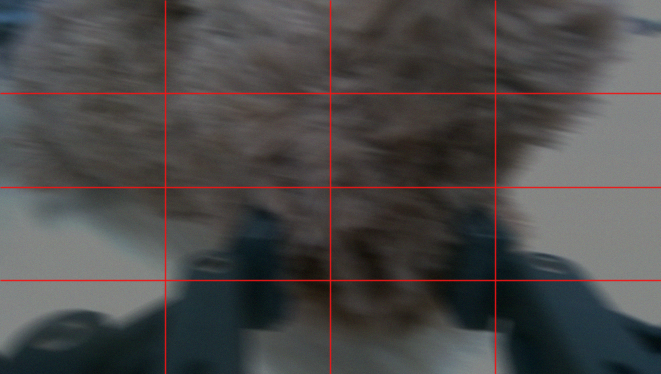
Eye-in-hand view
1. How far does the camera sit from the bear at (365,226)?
78 mm
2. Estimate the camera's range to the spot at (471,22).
65 mm
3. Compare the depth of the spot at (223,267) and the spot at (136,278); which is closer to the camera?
the spot at (223,267)
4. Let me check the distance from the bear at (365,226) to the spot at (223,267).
32 mm
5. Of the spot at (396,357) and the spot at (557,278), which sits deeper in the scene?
the spot at (396,357)
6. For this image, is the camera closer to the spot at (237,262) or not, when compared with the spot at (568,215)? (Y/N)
Y
